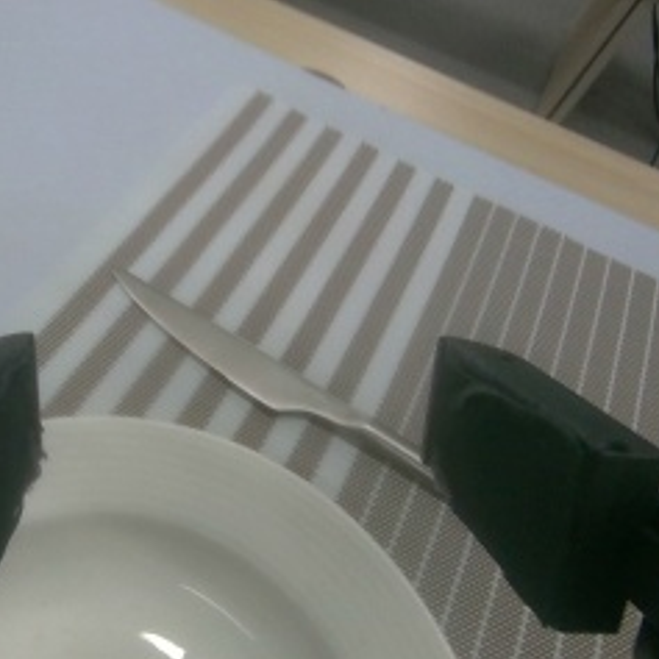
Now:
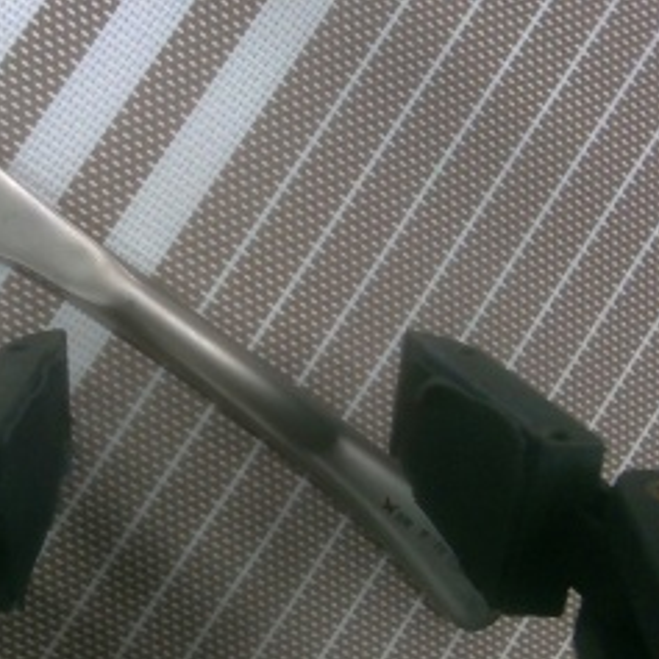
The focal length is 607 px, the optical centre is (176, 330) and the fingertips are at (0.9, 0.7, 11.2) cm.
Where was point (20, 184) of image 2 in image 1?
[310, 381]
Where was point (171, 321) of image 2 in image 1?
[386, 439]
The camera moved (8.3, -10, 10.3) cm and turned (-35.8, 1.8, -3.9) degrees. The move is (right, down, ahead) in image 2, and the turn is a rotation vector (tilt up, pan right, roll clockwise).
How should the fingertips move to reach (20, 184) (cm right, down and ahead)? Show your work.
Same point in image 1: (310, 381)
Lens distortion: small
Corrected for the turn = (310, 381) rotated by (35.8, -1.8, 3.9) degrees = (319, -22)
Disparity in x = 319 - 20 = 299 px
Pixels from centre = 319 - 176 = 143 px
Depth = (focal length * move right - pixels from centre * move ahead) / disparity = (607 * 8.3 - 143 * 10.3) / 299 = (5038.1 - 1472.9) / 299 = 3565.2 / 299 = 11.9 cm
Right of the camera = (x - centre x) * depth / focal length = (20 - 176) * 11.9 / 607 = -3.1 cm
Down from the camera = (y - centre y) * depth / focal length = (184 - 330) * 11.9 / 607 = -2.9 cm
From the fingertips = (right, down, depth) - fingertips = (-3.1, -2.9, 11.9) - (0.9, 0.7, 11.2) = (-4.0, -3.6, 0.7) cm
Would the fingertips close on that exact spot? no
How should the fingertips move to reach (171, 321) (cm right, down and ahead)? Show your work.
Same point in image 1: (386, 439)
Lens distortion: small
Corrected for the turn = (386, 439) rotated by (35.8, -1.8, 3.9) degrees = (386, 56)
Disparity in y = 56 - 321 = -265 px
Pixels from centre = 56 - 330 = -274 px
Depth = (focal length * move down - pixels from centre * move ahead) / disparity = (607 * (-10) - (-274) * 10.3) / (-265) = (-6070 - (-2822.2)) / (-265) = -3247.8 / (-265) = 12.3 cm
Right of the camera = (x - centre x) * depth / focal length = (171 - 176) * 12.3 / 607 = -0.1 cm
Down from the camera = (y - centre y) * depth / focal length = (321 - 330) * 12.3 / 607 = -0.2 cm
From the fingertips = (right, down, depth) - fingertips = (-0.1, -0.2, 12.3) - (0.9, 0.7, 11.2) = (-1.0, -0.9, 1.1) cm
Would the fingertips close on that exact spot? maybe
